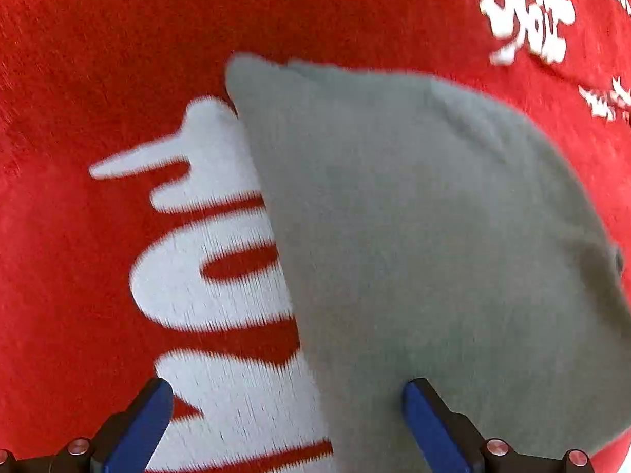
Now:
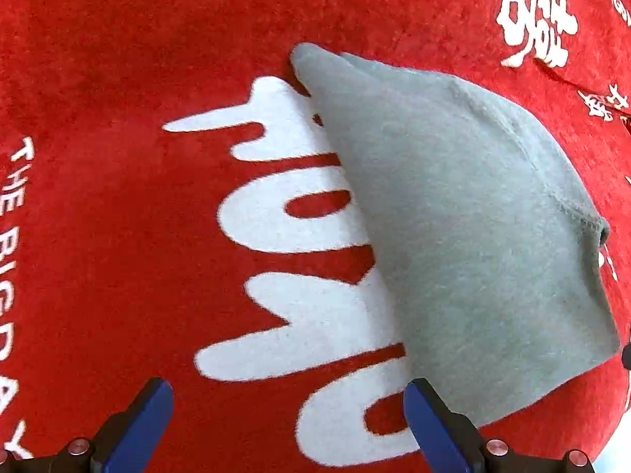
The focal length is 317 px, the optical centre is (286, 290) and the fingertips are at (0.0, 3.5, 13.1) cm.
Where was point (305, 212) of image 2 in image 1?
[223, 274]
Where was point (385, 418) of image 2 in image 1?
out of view
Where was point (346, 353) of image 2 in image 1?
[268, 448]
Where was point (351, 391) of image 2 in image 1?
out of view
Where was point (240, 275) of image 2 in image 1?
[152, 351]
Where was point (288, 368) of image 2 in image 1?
[203, 462]
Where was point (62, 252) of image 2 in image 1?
[1, 310]
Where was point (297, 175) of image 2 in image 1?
[218, 226]
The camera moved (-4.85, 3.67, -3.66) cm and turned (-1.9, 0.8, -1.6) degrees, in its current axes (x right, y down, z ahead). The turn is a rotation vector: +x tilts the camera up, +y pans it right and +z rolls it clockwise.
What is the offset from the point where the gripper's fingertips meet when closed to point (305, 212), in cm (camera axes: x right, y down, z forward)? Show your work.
Same point in image 1: (223, 274)
Lens distortion: small
Corrected for the turn = (223, 274) rotated by (1.9, -0.8, 1.6) degrees = (219, 262)
Shift in x = 219 - 305 = -86 px
Pixels from centre = 219 - 286 = -67 px
Depth = (focal length * move right - pixels from centre * move ahead) / shift = (317 * (-4.85) - (-67) * (-3.66)) / (-86) = (-1537.45 - 245.22) / (-86) = -1782.67 / (-86) = 20.7 cm
Right of the camera = (x - centre x) * depth / focal length = (305 - 286) * 20.7 / 317 = 1.2 cm
Down from the camera = (y - centre y) * depth / focal length = (212 - 290) * 20.7 / 317 = -5.1 cm
From the fingertips = (right, down, depth) - fingertips = (1.2, -5.1, 20.7) - (0.0, 3.5, 13.1) = (1.2, -8.6, 7.6) cm
Between the fingers? no
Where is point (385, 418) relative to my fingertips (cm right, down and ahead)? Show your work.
Same point in image 1: out of view, so can't triangulate
Estimated depth ~ 17.5 cm
Right of the camera ~ 6.0 cm
Down from the camera ~ 7.8 cm
From the fingertips = (right, down, depth) - fingertips = (6.0, 7.8, 17.5) - (0.0, 3.5, 13.1) = (6.0, 4.3, 4.4) cm
Between the fingers? no
